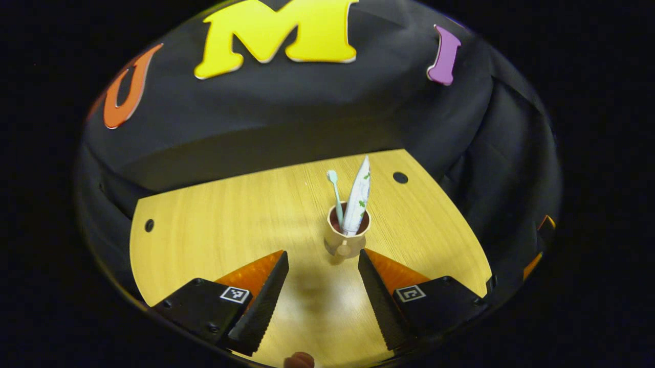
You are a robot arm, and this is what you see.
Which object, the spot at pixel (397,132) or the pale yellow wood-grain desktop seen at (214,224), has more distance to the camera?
The spot at pixel (397,132).

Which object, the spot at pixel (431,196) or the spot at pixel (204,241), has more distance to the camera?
The spot at pixel (431,196).

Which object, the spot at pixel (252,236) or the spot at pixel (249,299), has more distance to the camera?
The spot at pixel (252,236).

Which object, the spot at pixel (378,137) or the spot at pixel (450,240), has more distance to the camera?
The spot at pixel (378,137).

